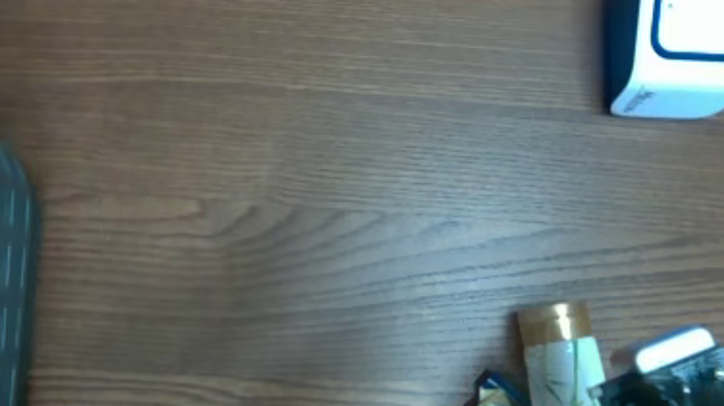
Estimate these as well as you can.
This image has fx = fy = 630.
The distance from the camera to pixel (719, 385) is 245 mm.
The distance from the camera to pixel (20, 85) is 468 mm.
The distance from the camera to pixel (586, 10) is 489 mm.
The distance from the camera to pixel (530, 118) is 473 mm.
